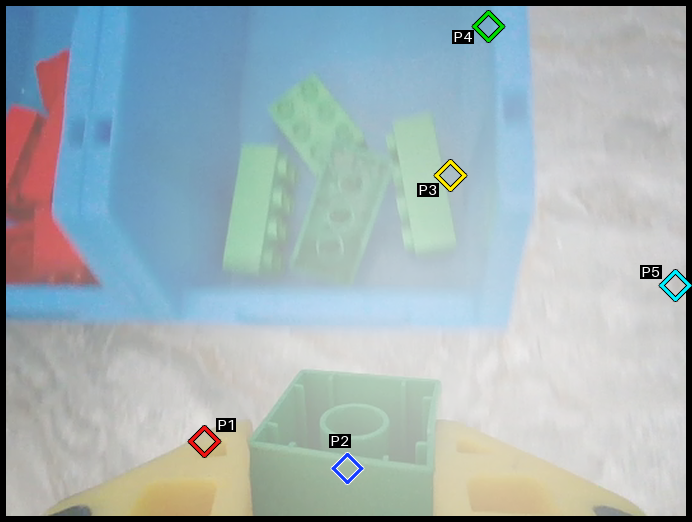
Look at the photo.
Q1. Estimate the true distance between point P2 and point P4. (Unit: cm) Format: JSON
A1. {"value_cm": 15.1}

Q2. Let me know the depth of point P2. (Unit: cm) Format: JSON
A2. {"value_cm": 7.8}

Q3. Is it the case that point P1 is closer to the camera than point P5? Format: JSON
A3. {"value": true}

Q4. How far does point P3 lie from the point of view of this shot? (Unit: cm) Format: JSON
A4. {"value_cm": 25.9}

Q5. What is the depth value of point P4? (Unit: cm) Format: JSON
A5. {"value_cm": 16.8}

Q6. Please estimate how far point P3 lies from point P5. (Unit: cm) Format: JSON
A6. {"value_cm": 12.0}

